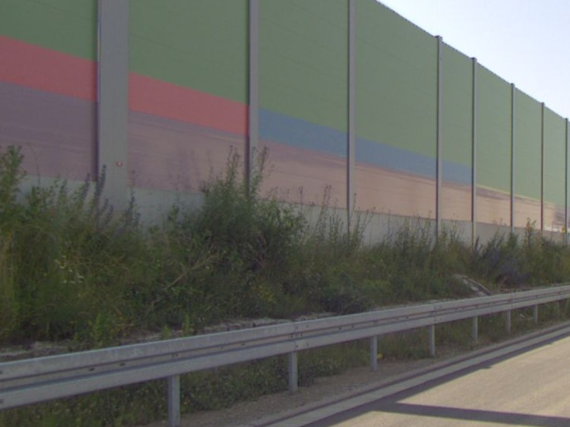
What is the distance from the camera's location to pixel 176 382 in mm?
8188

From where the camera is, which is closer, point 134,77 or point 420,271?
point 134,77

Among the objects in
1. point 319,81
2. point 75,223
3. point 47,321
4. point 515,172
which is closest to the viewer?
point 47,321

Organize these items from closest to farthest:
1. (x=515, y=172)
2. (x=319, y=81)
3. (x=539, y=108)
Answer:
1. (x=319, y=81)
2. (x=515, y=172)
3. (x=539, y=108)

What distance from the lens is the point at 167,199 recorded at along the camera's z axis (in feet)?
39.8

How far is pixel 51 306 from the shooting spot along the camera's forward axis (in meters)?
8.62

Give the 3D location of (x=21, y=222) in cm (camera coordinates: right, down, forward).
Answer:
(-295, 11, 974)

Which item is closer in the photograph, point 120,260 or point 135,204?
point 120,260

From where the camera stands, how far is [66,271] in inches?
369

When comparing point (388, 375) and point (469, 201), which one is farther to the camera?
point (469, 201)

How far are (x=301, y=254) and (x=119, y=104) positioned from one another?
4.63 m

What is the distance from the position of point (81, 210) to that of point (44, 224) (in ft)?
1.77

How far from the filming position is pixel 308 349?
10.9m

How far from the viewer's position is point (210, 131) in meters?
13.1

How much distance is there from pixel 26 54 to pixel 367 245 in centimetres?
876

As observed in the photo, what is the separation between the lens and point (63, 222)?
9216 millimetres

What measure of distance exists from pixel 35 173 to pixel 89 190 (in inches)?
28.4

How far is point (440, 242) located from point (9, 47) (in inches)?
454

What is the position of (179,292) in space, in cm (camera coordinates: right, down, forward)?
(-128, 94, 1026)

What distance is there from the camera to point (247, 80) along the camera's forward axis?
13911mm

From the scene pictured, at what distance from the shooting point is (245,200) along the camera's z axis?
1190cm

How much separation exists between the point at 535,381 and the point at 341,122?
830 centimetres

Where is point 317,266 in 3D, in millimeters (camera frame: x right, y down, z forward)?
(590, 911, 14458)
